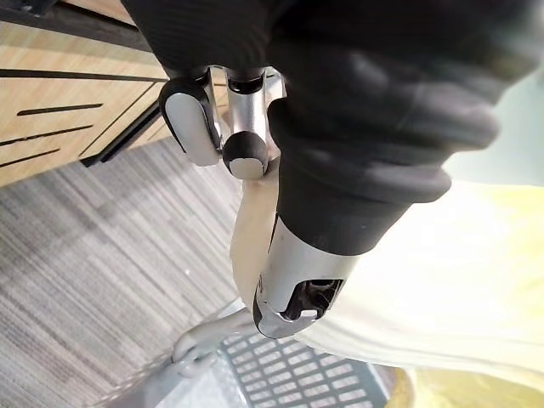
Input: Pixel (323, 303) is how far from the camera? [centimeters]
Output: 9.2
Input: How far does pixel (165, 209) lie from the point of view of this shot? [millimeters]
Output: 972
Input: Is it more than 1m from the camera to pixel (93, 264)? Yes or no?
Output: No
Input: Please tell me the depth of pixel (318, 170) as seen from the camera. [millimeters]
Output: 64
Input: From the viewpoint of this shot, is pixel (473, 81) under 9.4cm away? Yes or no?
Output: Yes
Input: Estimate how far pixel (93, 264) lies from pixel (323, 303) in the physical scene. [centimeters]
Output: 91.0
